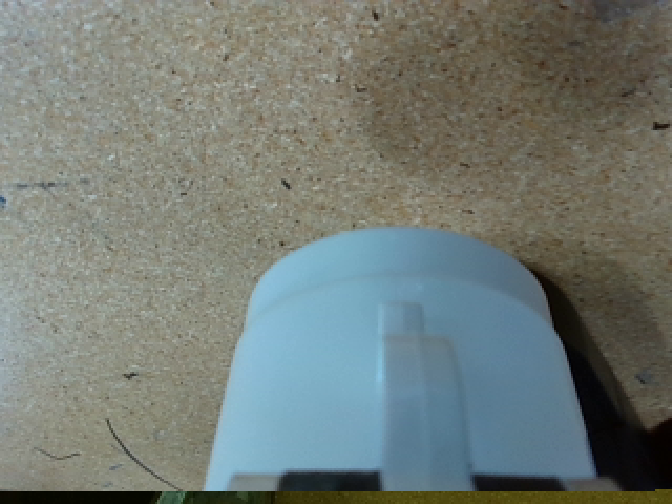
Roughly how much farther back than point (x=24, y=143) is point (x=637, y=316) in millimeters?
53
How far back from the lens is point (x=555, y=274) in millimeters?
249
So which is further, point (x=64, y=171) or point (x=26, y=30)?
point (x=64, y=171)
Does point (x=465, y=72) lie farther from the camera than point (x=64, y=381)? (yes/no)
no
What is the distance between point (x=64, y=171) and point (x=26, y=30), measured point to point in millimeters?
52
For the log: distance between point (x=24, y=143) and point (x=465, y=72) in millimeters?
144
